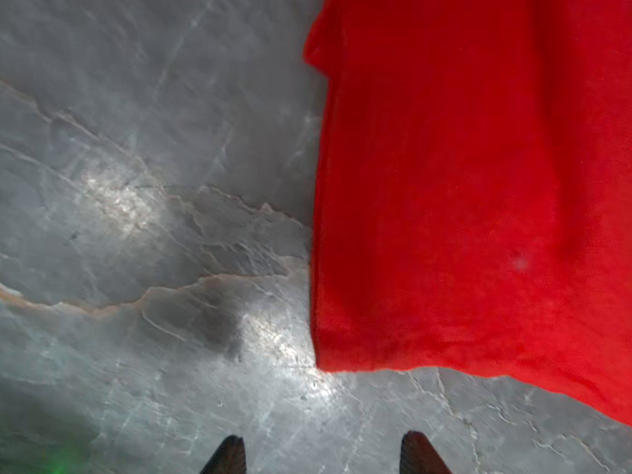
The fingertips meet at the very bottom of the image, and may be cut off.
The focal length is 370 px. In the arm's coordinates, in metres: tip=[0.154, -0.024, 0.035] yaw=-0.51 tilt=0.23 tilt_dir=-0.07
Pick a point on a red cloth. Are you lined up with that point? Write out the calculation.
Red cloth: pixel (580, 223)
Where the gripper would land: (301, 384)
Gap right in the image: about 0.090 m
Gap up in the image: about 0.049 m
Image right, in the arm's axes = (cos(yaw), sin(yaw)) = (cos(-0.51), sin(-0.51)) = (0.873, -0.488)
Image up, in the arm's axes = (-sin(yaw), cos(yaw)) = (0.488, 0.873)
Move = gap right * image right + gap up * image up = 0.090 * (0.873, -0.488) + 0.049 * (0.488, 0.873) = (0.102, -0.001) m
New position = tip + move = (0.154, -0.024) + (0.102, -0.001) = (0.256, -0.025) m
Length of the move = sqrt(0.102^2 + (-0.001)^2) = 0.102 m
Lined up (within 0.02 m)? 0.102 >= 0.02, so no
